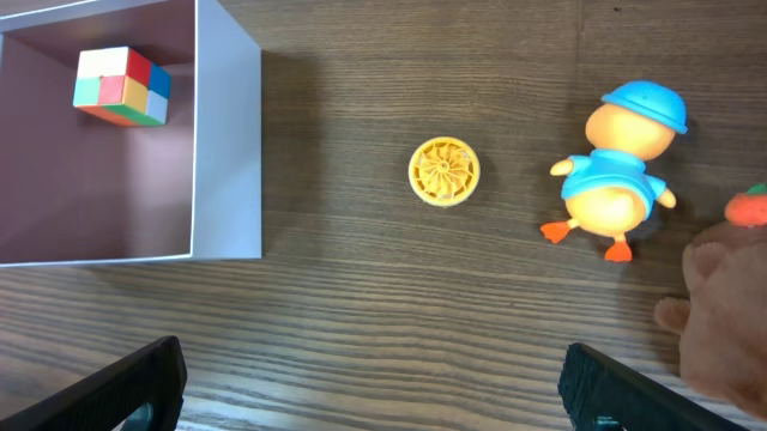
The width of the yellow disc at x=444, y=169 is 5.0 centimeters.
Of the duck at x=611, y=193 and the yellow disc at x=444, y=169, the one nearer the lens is the duck.
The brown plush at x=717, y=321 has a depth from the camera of 22.5 centimeters.
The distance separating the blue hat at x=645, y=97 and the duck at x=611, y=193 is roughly 6.4 centimeters.
